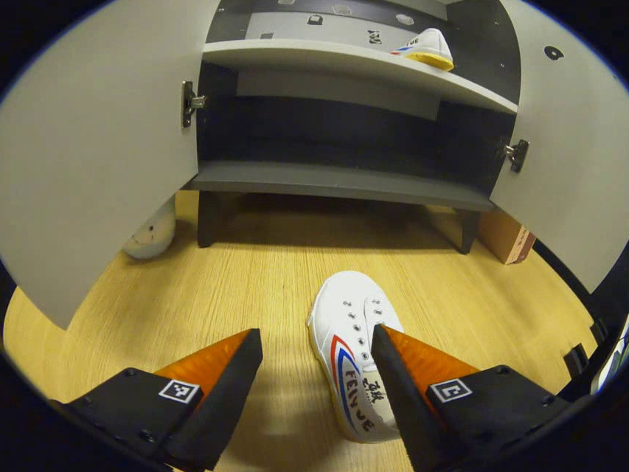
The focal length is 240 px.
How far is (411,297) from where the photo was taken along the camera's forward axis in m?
0.29

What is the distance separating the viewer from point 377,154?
0.43m

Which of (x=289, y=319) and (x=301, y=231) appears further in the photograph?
(x=301, y=231)

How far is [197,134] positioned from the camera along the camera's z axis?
251 mm

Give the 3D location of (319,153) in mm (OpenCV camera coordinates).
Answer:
(9, -164, 388)

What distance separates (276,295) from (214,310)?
7.9 centimetres

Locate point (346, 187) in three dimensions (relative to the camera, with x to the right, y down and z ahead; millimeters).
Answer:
(38, -64, 270)

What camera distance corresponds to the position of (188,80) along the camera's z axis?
0.572ft

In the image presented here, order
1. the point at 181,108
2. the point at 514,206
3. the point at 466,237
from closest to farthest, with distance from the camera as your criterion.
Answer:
the point at 181,108 < the point at 514,206 < the point at 466,237

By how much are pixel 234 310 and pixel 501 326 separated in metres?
0.36

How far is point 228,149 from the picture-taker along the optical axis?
36.5 cm

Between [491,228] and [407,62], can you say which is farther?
[491,228]

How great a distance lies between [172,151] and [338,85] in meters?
0.39

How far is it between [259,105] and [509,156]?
0.48 metres

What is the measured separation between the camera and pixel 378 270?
329 mm

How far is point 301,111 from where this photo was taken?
0.43m

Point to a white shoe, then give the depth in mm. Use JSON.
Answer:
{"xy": [354, 350], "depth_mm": 178}

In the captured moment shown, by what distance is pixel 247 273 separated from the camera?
30.1cm

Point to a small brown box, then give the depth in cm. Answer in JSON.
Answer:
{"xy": [506, 236], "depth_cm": 34.5}
